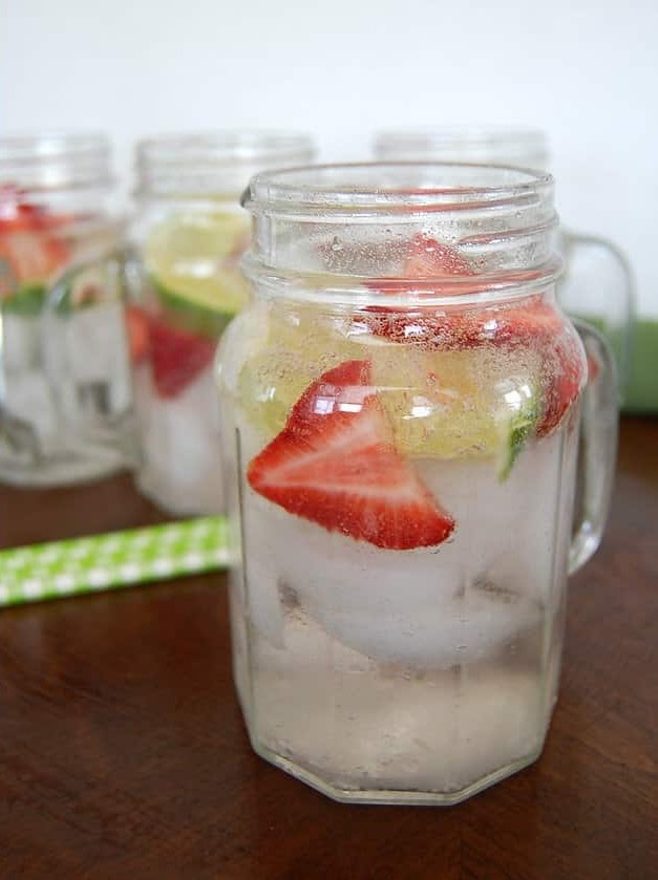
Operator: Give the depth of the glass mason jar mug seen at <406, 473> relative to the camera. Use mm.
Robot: About 320 millimetres.
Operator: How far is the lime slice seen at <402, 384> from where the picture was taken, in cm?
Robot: About 32 centimetres.
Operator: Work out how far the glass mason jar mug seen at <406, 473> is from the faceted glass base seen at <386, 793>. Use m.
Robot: About 0.07 metres.
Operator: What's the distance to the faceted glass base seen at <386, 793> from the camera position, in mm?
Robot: About 336 millimetres.
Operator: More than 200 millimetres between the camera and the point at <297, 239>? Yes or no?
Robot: Yes.
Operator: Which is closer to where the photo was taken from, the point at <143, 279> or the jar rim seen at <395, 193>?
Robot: The jar rim seen at <395, 193>.
